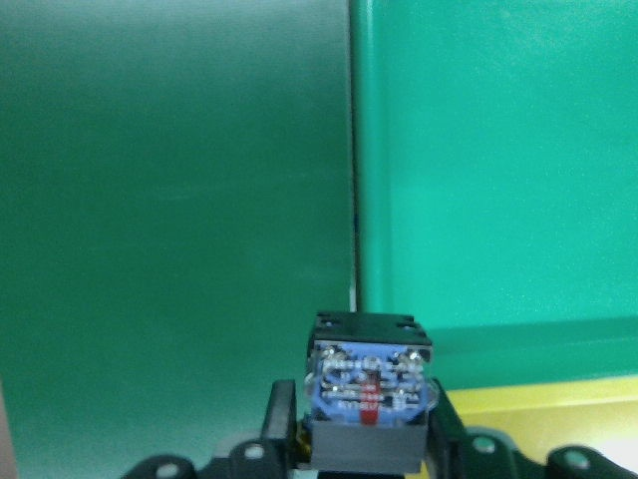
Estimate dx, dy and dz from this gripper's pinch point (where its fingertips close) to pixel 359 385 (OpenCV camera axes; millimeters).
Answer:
(-1, -16, -29)

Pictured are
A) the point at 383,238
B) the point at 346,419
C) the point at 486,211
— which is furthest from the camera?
the point at 486,211

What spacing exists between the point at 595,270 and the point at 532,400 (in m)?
0.083

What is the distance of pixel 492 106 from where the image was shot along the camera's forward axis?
0.247 meters

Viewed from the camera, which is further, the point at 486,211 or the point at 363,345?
the point at 486,211

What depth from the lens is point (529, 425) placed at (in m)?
0.284

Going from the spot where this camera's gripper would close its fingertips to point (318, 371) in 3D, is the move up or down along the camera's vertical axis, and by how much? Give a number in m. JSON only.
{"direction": "up", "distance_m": 0.020}

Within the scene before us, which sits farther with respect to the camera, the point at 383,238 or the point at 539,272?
the point at 539,272

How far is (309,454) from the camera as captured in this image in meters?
0.130

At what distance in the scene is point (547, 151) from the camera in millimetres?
253

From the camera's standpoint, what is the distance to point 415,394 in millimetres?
131

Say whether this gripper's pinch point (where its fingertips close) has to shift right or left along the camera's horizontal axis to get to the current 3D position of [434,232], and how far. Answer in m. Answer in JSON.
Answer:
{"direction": "right", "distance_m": 0.051}

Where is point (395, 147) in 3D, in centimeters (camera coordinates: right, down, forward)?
(3.9, -4.9, 24.6)

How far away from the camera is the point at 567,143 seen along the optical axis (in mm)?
252

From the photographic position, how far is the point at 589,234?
263 mm

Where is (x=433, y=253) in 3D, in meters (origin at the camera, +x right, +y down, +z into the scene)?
(0.063, 0.008, 0.260)

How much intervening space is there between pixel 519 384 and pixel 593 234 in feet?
0.312

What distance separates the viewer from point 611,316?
274 mm

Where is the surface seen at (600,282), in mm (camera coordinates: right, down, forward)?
(163, 25, 269)

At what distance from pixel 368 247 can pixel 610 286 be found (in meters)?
0.154

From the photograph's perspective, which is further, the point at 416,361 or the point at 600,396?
the point at 600,396

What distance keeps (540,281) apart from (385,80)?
0.145 metres

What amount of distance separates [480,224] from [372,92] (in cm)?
9.7

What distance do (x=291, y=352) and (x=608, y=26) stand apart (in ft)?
0.764

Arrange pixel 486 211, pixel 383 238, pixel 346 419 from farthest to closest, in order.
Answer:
1. pixel 486 211
2. pixel 383 238
3. pixel 346 419

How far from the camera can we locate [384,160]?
23.2 cm

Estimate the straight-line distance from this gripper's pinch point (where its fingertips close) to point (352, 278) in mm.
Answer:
51
